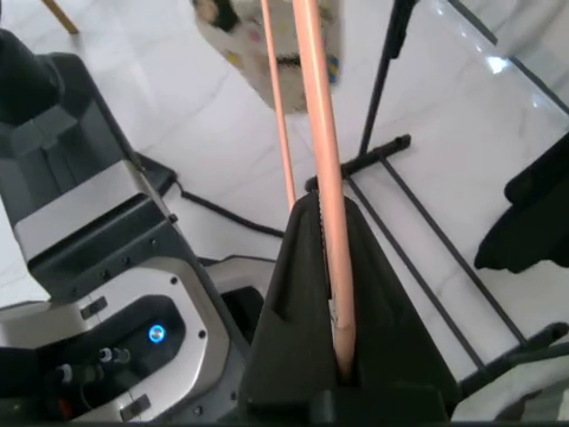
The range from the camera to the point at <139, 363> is 367 millimeters.
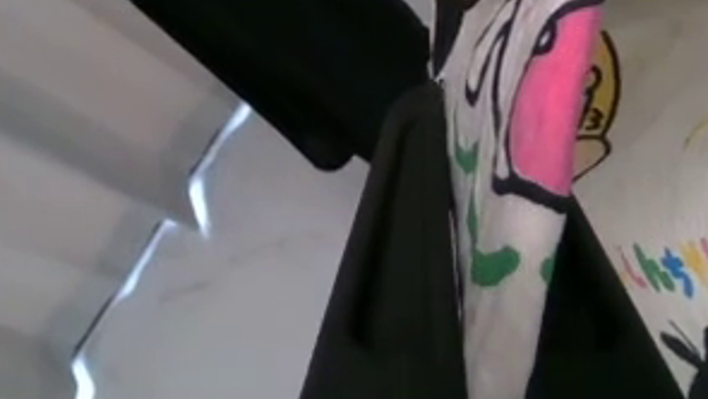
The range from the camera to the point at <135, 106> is 1450 millimeters.
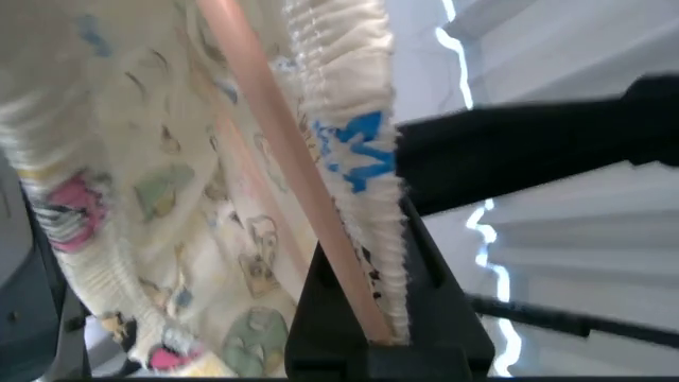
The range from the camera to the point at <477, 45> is 1425 millimeters.
